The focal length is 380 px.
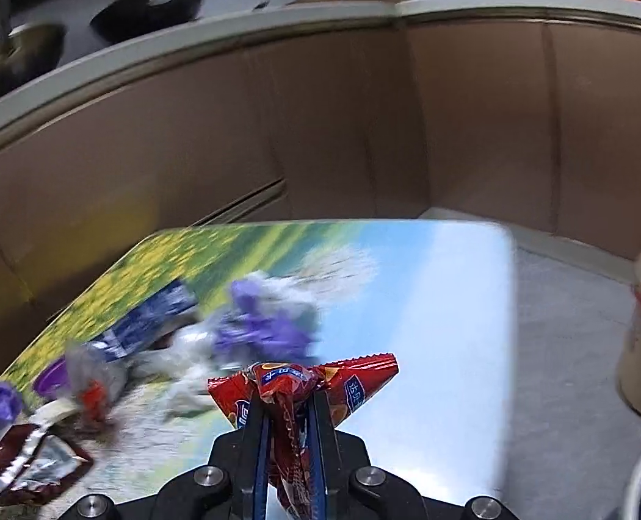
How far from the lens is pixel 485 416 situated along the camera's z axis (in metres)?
0.212

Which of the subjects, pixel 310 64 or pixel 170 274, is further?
pixel 310 64

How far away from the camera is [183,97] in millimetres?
627

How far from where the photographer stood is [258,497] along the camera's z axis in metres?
0.070

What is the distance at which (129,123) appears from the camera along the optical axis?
570 mm

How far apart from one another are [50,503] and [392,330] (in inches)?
12.81

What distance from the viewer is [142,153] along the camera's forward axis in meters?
0.602

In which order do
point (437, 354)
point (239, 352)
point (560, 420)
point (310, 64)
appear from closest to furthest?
point (437, 354)
point (239, 352)
point (560, 420)
point (310, 64)

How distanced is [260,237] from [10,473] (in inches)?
16.28

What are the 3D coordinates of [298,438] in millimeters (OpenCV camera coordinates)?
(-6, 55, 108)

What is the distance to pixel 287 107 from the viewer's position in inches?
31.46

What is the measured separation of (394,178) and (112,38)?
0.906 metres

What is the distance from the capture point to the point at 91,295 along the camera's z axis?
503mm

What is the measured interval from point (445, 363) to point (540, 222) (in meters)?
0.990

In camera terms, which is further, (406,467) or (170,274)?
(170,274)

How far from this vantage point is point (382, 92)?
100.3 centimetres

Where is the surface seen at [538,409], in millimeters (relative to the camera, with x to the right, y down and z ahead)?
(465, 294, 650)

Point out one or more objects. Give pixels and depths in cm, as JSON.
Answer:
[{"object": "blue carton", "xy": [153, 319], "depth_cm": 31.2}, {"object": "red snack bag", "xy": [300, 380], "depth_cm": 11.3}, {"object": "table", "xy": [452, 319], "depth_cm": 29.4}, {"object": "dark red foil wrapper", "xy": [37, 466], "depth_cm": 21.7}]
